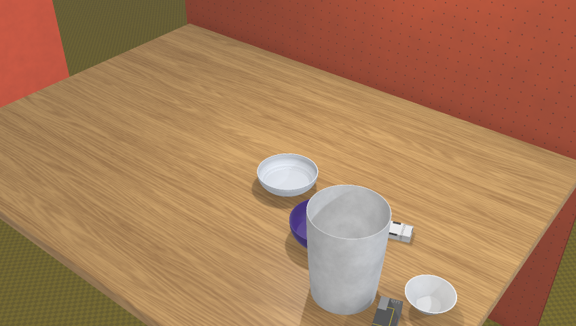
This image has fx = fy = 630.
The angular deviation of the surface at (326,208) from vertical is 2°.
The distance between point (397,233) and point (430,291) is 5.7 inches.
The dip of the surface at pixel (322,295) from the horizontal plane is 85°.
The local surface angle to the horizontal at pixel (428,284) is 53°.
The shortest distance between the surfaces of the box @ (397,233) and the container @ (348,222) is 4.0 inches.
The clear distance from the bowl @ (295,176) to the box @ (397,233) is 6.5 inches.
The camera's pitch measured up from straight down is 54°.
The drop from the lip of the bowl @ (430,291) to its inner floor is 1.1 inches.
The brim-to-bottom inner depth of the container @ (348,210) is 7.0 inches.
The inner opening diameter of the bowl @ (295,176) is 4.9 inches.
